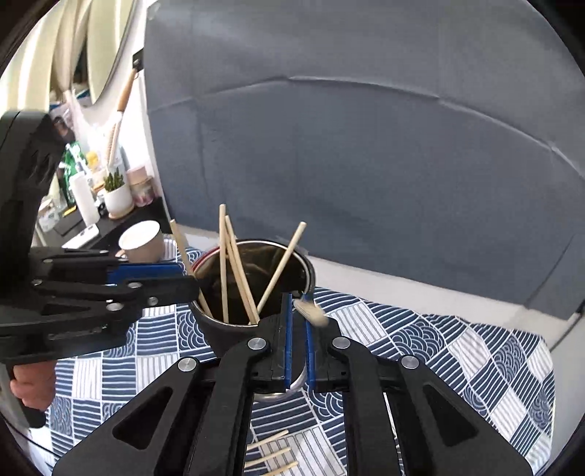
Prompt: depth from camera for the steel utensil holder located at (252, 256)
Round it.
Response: About 0.22 m.

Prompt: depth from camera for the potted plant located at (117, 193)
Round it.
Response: About 0.42 m.

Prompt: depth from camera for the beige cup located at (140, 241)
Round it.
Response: About 0.37 m.

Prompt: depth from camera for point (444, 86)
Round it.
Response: About 0.18 m.

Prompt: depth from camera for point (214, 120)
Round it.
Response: About 0.34 m.

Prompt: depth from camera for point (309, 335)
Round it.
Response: About 0.09 m.

